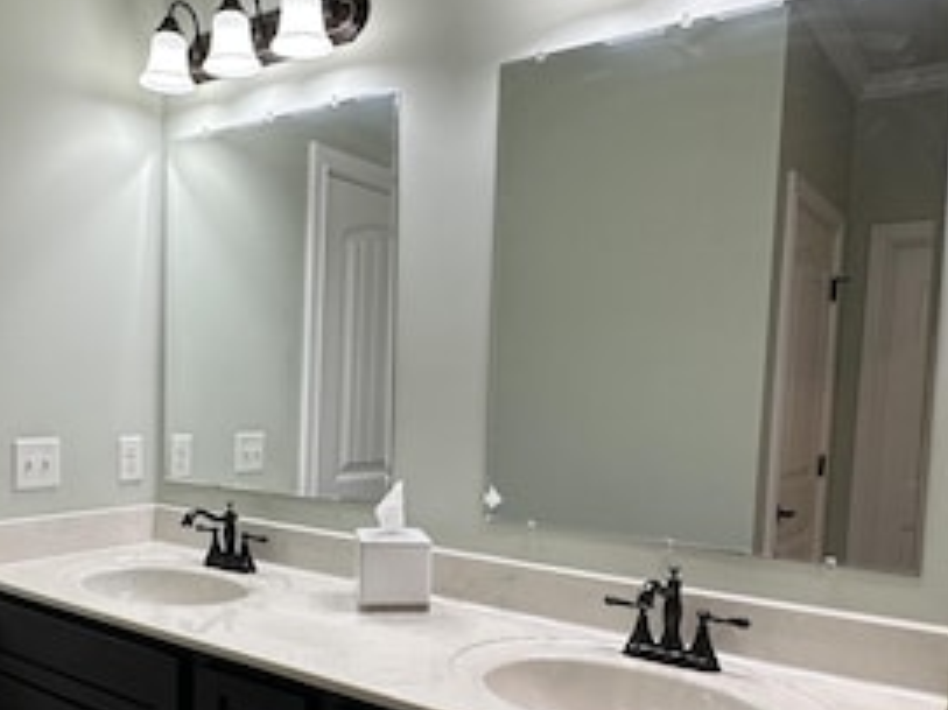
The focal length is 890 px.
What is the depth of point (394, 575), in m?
1.745
